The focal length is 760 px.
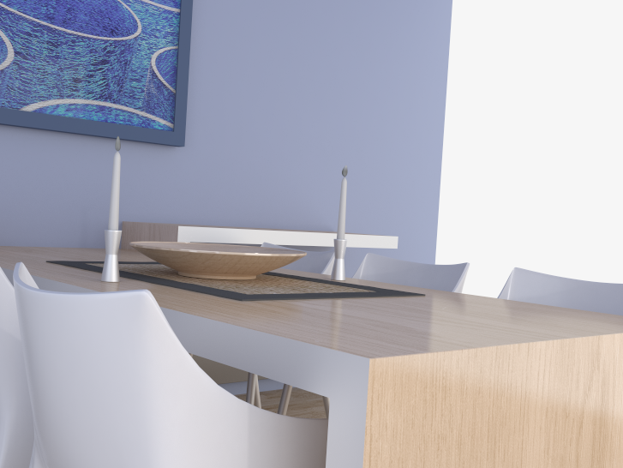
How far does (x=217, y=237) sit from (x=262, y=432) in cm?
206

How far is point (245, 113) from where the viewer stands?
3734 mm

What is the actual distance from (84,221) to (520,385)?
7.78 feet

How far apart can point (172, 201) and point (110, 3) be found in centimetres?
90

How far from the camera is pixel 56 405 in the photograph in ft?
3.50

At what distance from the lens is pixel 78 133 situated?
10.1 feet

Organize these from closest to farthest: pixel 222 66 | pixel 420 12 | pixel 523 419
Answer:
1. pixel 523 419
2. pixel 222 66
3. pixel 420 12

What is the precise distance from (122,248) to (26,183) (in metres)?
0.50

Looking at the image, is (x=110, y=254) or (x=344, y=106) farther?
(x=344, y=106)

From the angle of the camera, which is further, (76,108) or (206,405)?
(76,108)

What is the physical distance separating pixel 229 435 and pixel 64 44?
2.40m

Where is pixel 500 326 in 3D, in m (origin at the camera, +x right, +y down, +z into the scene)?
(0.35, 0.17, 1.43)

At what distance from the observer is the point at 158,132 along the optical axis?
131 inches

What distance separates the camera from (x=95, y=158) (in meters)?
3.21

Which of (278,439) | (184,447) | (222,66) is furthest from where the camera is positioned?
(222,66)

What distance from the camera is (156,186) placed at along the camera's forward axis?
342 centimetres

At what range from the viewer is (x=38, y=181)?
305cm

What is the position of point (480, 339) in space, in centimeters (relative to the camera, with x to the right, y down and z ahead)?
(27, 17, 123)

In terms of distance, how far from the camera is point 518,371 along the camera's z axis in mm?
1223

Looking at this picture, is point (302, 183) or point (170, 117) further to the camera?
point (302, 183)

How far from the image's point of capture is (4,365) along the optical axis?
141 cm

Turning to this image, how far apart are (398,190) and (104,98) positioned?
1.97 metres

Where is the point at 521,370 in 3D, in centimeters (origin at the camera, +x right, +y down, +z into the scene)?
(33, 22, 123)
